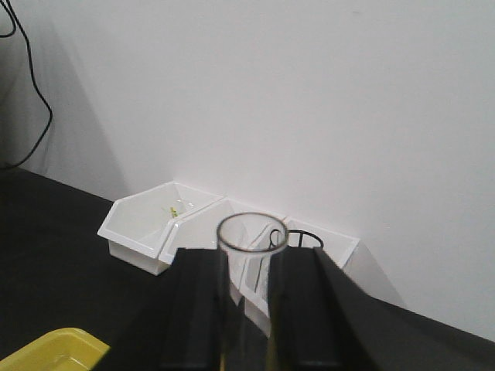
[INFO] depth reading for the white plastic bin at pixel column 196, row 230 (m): 0.794
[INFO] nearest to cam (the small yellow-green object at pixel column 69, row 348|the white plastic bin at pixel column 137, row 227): small yellow-green object
